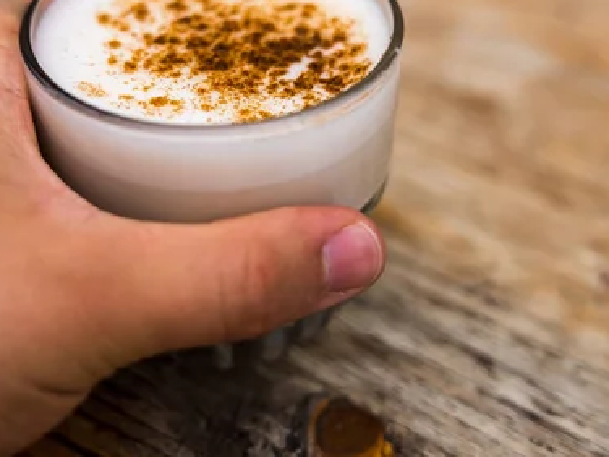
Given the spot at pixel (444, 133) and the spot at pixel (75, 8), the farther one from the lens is the spot at pixel (444, 133).
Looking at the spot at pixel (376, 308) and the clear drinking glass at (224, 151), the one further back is the spot at pixel (376, 308).
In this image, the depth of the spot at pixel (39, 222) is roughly 278 millimetres.
